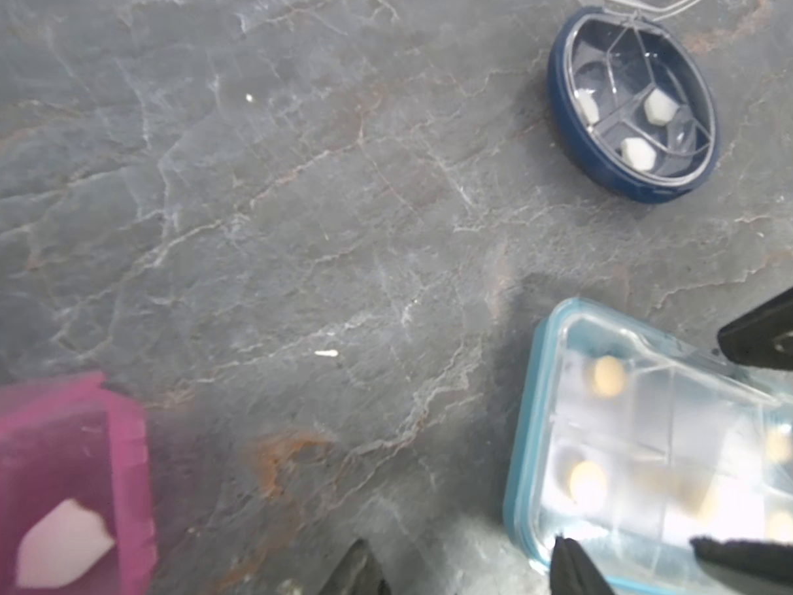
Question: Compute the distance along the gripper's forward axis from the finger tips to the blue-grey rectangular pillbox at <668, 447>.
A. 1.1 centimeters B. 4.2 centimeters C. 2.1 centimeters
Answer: B. 4.2 centimeters

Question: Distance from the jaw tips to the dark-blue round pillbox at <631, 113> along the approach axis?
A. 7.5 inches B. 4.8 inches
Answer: B. 4.8 inches

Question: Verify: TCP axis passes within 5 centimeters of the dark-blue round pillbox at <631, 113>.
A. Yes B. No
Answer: B. No

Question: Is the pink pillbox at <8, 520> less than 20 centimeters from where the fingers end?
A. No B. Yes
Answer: B. Yes

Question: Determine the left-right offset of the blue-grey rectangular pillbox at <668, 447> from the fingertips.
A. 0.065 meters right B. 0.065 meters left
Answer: A. 0.065 meters right

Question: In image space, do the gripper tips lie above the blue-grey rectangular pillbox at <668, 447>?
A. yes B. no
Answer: B. no

